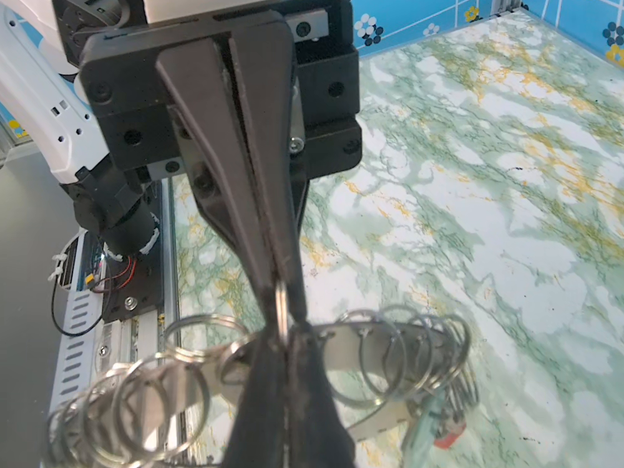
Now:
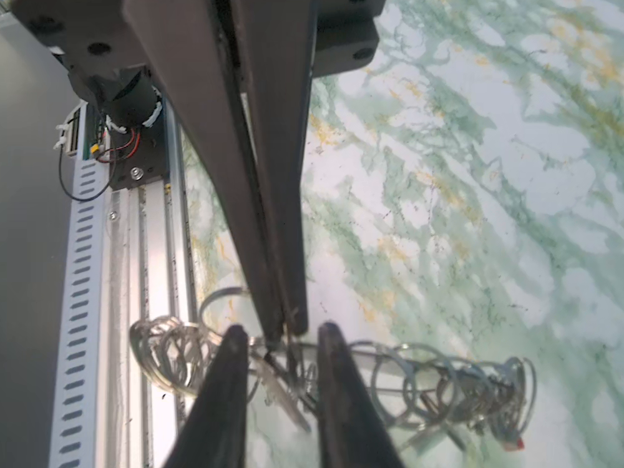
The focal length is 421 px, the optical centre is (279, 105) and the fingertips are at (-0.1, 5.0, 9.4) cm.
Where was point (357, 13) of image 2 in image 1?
[338, 113]
